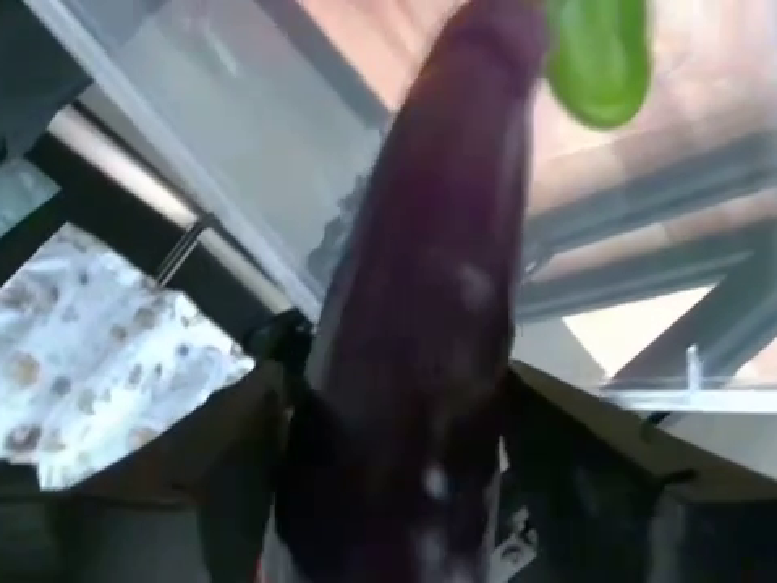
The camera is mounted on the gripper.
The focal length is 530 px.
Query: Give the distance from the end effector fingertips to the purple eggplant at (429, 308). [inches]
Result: 1.2 in
